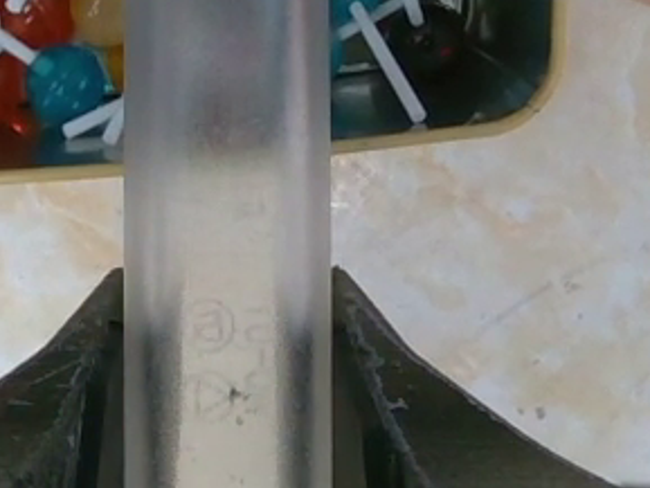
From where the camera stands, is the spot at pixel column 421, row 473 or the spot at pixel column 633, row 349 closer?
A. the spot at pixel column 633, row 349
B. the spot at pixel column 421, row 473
B. the spot at pixel column 421, row 473
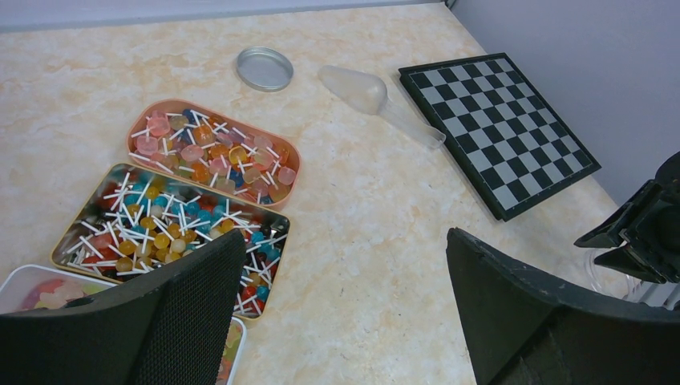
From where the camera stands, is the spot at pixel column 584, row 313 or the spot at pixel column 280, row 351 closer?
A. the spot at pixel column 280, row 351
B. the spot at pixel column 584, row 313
B. the spot at pixel column 584, row 313
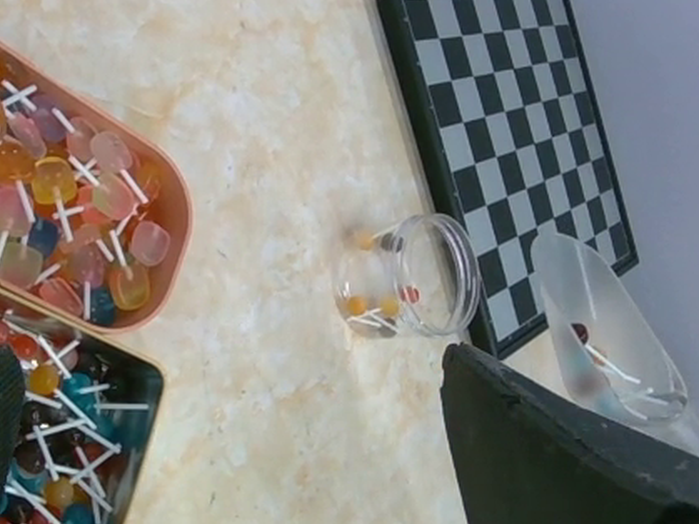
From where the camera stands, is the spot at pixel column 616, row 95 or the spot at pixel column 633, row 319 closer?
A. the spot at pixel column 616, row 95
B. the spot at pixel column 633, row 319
B. the spot at pixel column 633, row 319
